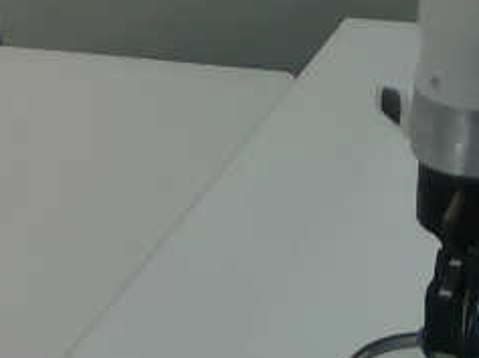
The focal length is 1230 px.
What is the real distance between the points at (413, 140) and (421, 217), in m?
0.056
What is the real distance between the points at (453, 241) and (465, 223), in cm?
1.7
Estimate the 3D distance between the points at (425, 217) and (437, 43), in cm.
12.8
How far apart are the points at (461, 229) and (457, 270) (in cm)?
3.1
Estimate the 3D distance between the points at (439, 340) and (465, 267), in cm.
5.6
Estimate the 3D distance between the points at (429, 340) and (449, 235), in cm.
7.6
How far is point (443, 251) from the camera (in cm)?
84.8
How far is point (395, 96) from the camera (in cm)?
84.6
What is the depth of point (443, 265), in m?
0.849
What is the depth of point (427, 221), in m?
0.846
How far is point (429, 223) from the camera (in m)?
0.845
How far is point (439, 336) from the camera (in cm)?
87.2
